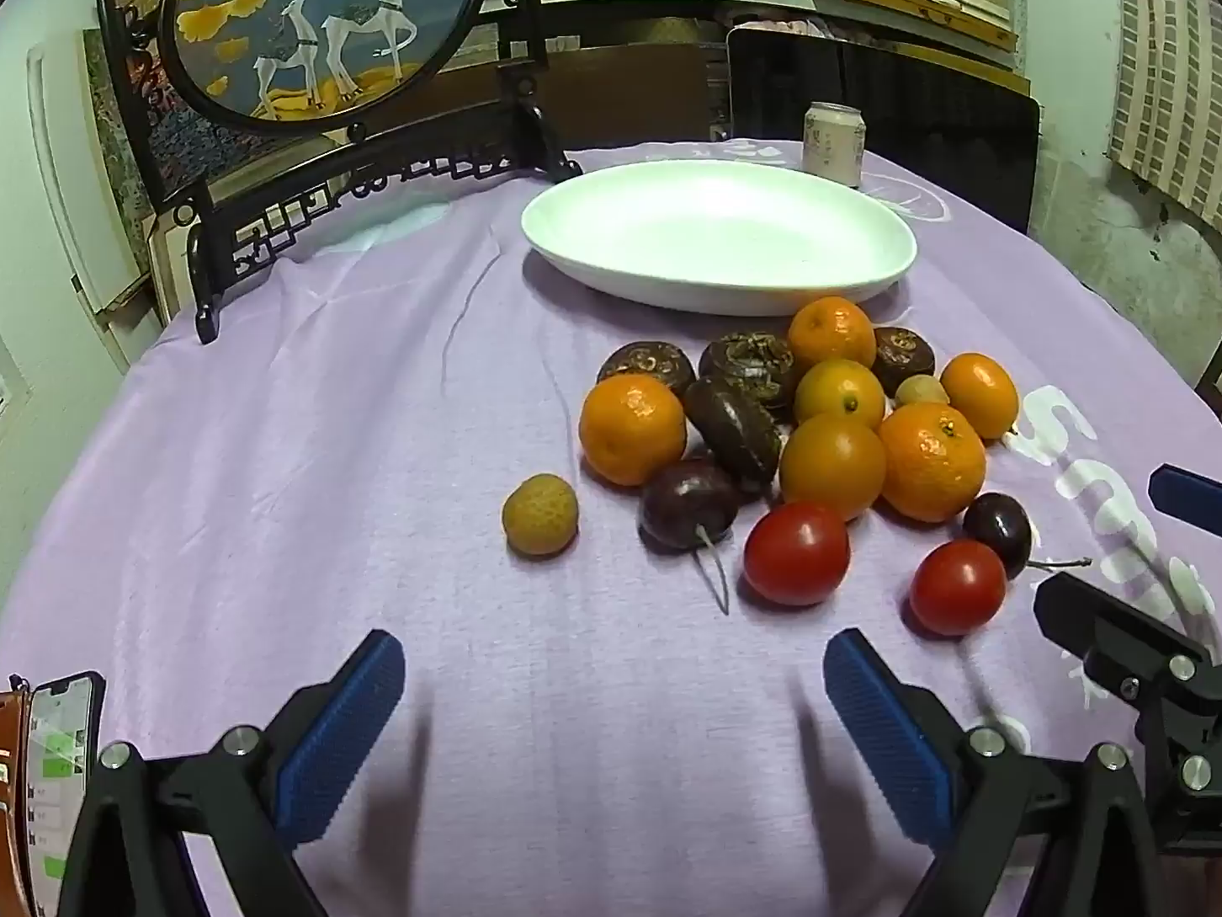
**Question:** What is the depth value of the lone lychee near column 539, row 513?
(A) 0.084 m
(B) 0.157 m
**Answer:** B

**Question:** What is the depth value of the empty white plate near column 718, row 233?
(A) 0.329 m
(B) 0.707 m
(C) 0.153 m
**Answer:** A

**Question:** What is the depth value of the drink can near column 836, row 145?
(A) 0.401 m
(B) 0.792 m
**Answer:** A

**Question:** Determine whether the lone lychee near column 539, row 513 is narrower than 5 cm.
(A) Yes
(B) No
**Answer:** A

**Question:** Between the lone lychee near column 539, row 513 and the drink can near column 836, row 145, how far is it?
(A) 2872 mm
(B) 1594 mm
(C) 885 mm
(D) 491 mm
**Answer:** D

